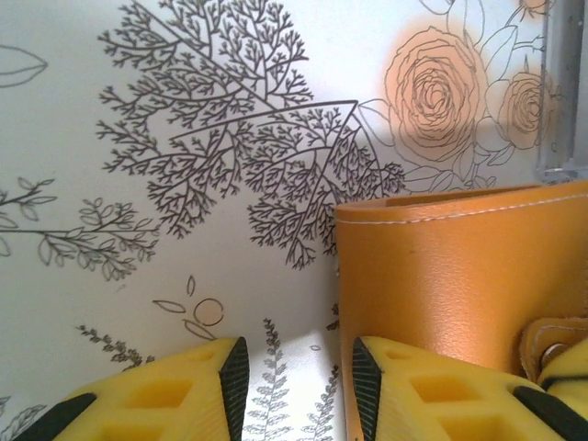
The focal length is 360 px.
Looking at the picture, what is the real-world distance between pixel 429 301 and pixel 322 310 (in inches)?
1.16

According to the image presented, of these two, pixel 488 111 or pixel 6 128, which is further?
pixel 488 111

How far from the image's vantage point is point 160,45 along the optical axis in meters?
0.077

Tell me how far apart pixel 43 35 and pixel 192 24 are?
0.095 ft

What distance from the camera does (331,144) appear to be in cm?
9.7

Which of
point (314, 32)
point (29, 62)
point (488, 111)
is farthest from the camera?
point (488, 111)

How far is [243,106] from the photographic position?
0.086 metres

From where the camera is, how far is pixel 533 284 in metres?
0.101

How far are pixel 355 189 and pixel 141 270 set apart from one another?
0.195ft

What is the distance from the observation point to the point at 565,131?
0.413 ft

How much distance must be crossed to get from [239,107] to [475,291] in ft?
0.259

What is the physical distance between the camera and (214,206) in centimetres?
8.7

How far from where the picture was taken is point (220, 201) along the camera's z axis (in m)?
0.087

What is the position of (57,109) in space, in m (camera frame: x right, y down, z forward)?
(-0.049, -0.023, 0.072)

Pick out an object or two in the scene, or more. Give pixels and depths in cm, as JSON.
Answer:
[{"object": "metal rail", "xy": [560, 93], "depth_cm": 12.6}, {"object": "card holder", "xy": [460, 276], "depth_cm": 9.6}]

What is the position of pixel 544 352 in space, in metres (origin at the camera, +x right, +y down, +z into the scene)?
(0.072, 0.038, 0.103)

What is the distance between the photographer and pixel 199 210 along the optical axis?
0.086 meters

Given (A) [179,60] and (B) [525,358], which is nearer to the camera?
(A) [179,60]
